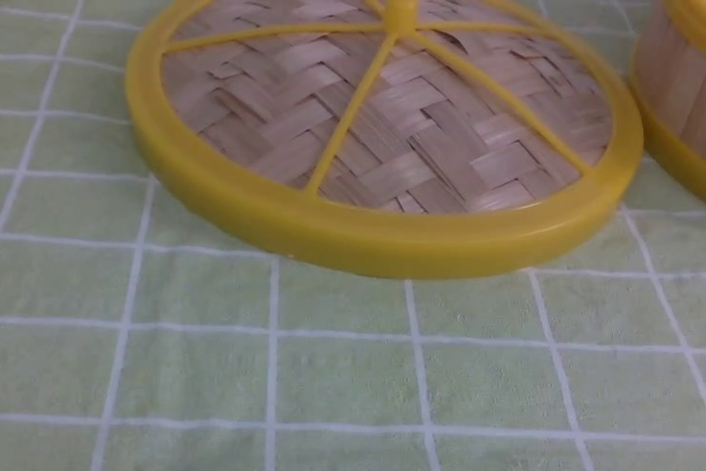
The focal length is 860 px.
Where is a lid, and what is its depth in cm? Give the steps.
Pixel: (344, 118)
Endpoints: (139, 138), (641, 138)
Apparent span = 641 - 139 = 502 px
Real span ≈ 20.0 cm
Depth = focal length * real span / apparent span = 860 * 20.0 / 502 = 34.3 cm
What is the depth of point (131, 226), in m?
0.305
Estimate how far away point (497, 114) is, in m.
0.333
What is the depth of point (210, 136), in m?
0.316
